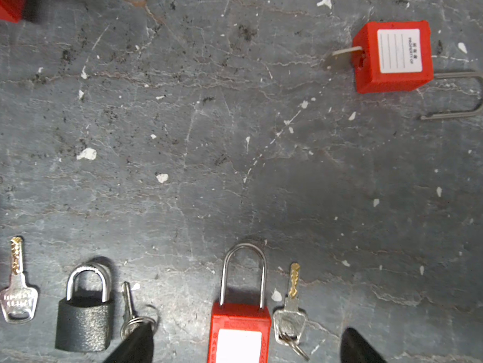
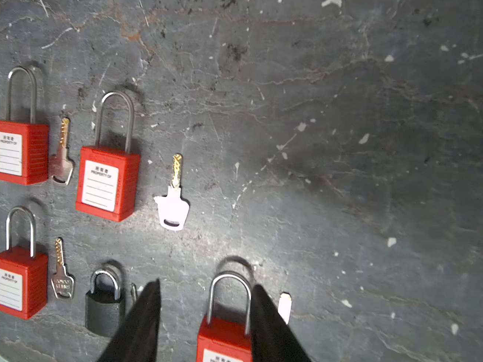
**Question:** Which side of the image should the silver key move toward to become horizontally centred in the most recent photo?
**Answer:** right

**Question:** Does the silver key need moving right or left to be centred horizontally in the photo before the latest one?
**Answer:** right

